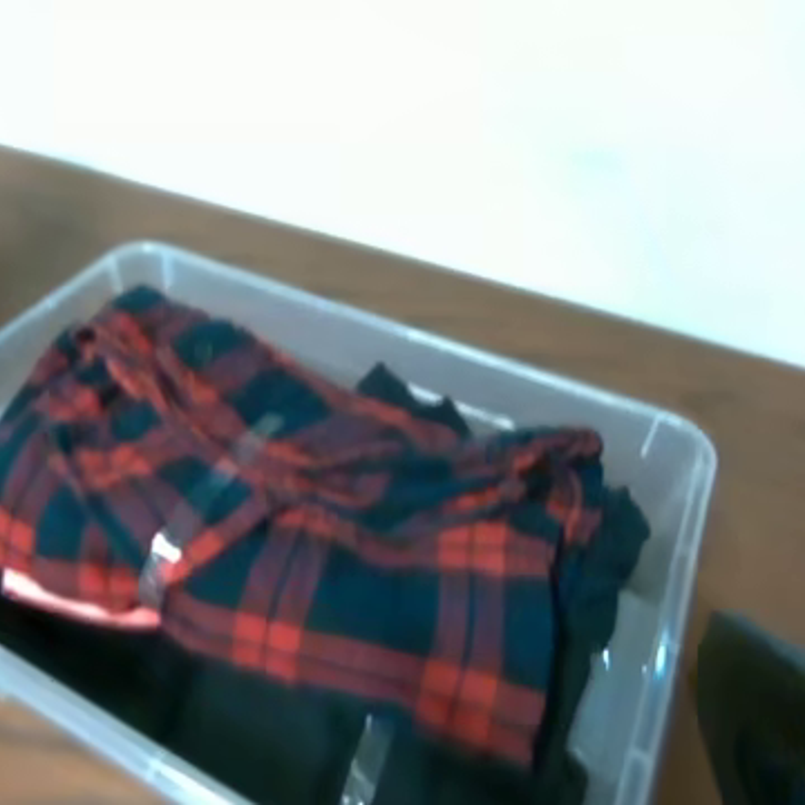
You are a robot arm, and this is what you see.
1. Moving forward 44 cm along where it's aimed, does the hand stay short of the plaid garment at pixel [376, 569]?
no
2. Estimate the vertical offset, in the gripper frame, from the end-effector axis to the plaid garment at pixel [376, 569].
down 12.5 cm
